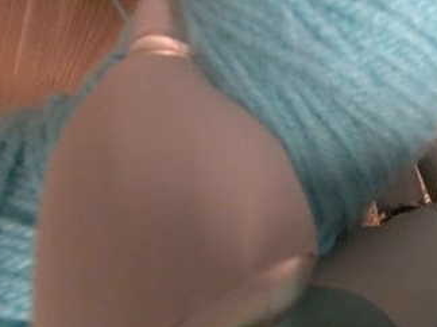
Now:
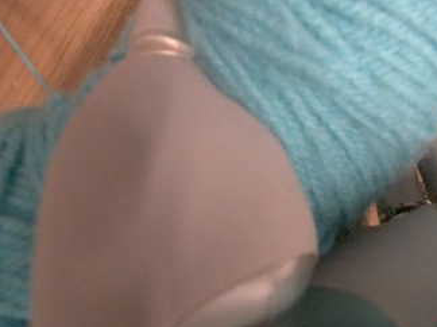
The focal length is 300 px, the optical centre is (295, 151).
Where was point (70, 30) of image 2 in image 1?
out of view
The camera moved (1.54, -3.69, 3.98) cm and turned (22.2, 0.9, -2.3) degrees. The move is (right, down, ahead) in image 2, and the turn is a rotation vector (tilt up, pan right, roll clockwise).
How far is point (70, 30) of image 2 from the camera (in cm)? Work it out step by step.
In image 1: out of view, so can't triangulate
Depth by eye ≈ 28.2 cm
